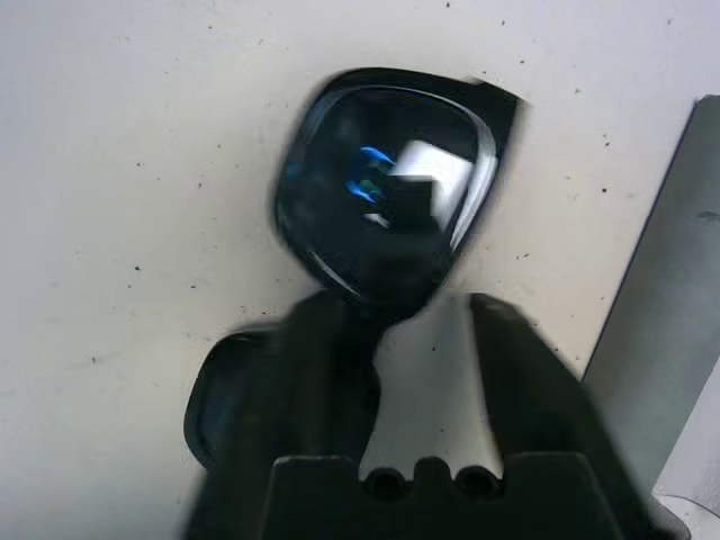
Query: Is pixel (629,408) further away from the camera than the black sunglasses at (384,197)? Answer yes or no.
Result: yes
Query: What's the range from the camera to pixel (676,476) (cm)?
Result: approximately 17.9 centimetres
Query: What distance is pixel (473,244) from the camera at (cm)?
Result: approximately 13.5 centimetres
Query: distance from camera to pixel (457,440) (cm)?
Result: approximately 15.8 centimetres
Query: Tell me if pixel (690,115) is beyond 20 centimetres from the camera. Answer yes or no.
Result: no
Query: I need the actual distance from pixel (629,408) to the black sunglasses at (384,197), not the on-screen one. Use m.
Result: approximately 0.108 metres
